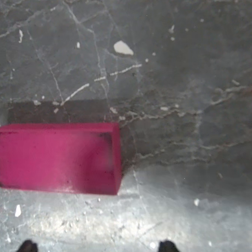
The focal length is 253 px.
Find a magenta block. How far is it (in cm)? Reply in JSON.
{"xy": [57, 159], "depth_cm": 11.6}
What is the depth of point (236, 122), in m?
0.11
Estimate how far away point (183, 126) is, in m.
0.12
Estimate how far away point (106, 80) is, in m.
0.12
